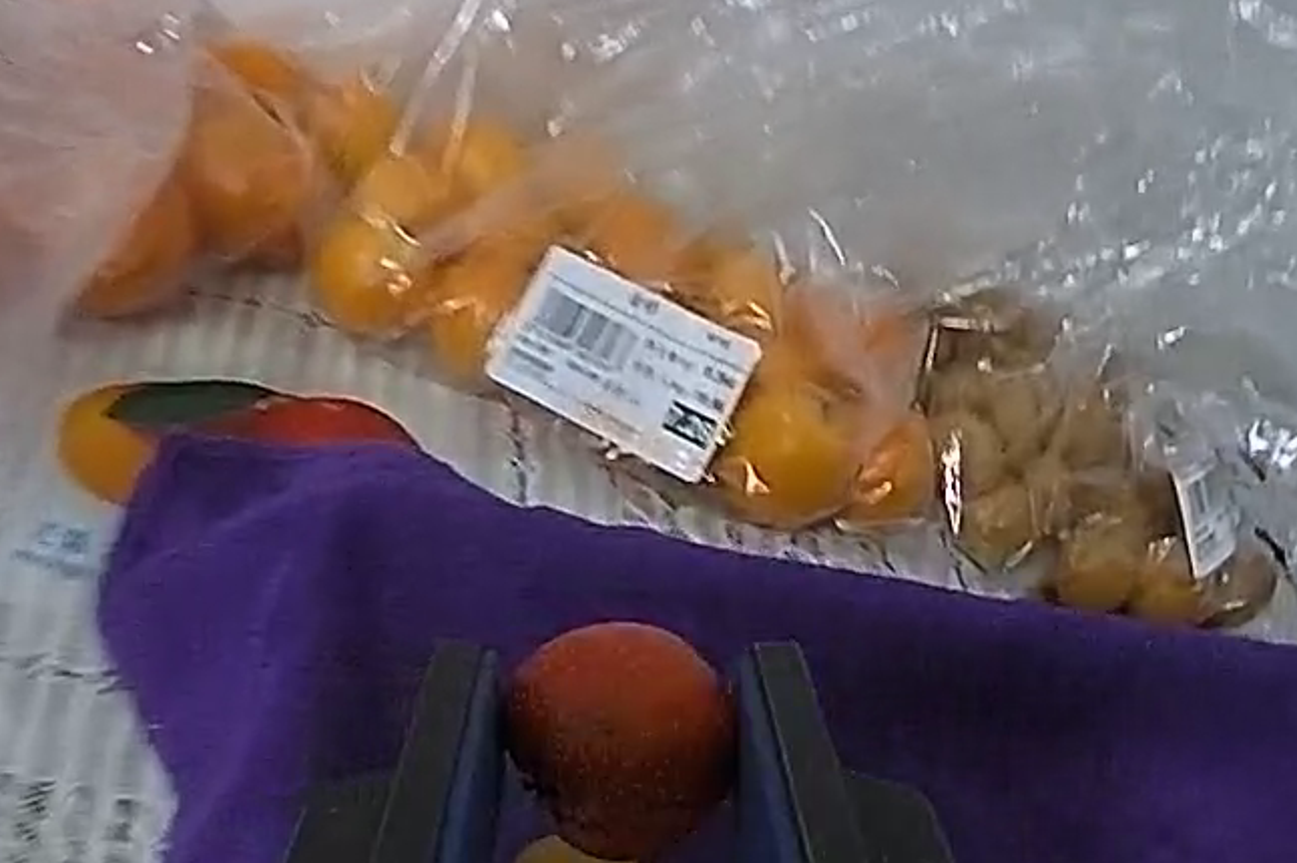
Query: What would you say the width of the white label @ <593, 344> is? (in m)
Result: 0.04
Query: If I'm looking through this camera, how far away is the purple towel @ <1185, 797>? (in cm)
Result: 27
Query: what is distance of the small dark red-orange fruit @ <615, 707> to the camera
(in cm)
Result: 11
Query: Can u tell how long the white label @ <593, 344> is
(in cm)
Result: 6
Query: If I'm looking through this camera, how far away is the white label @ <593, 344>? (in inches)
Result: 12
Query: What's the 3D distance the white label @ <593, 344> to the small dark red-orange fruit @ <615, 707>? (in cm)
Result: 19
